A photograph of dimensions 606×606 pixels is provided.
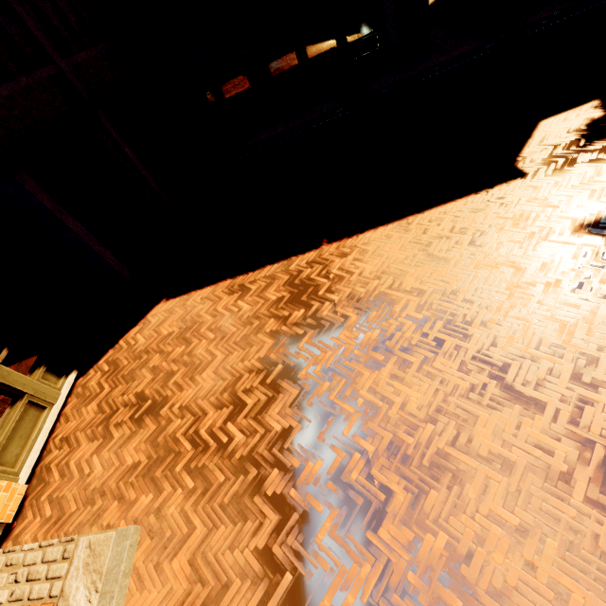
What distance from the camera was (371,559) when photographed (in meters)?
3.00

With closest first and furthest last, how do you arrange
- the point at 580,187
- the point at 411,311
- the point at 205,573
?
the point at 205,573 < the point at 411,311 < the point at 580,187

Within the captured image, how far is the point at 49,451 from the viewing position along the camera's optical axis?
17.7 feet

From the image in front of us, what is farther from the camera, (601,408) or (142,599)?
(142,599)

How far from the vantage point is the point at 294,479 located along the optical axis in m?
3.70

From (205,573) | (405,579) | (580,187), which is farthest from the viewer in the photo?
(580,187)

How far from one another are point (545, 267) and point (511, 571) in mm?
3691

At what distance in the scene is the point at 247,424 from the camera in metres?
4.39

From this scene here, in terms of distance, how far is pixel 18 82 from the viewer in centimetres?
643

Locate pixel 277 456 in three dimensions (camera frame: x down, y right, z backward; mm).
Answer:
(2004, -327, -3947)

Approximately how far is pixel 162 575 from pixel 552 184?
8.14 meters

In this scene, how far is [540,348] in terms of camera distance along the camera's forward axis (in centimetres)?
367

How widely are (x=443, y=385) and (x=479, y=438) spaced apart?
26.7 inches

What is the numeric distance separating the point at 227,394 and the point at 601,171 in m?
7.19

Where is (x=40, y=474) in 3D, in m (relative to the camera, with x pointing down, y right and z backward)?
(2.91, -4.45, -5.14)

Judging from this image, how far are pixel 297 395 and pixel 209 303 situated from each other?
3.13m

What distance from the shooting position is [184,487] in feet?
13.5

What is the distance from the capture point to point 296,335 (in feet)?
16.8

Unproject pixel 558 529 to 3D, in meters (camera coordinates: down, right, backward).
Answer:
(2.01, 2.27, -2.69)

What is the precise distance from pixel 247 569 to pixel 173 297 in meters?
5.43

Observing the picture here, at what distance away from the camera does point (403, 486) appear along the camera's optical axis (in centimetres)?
328

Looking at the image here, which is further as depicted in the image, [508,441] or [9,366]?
[9,366]

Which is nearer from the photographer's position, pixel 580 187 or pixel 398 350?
pixel 398 350
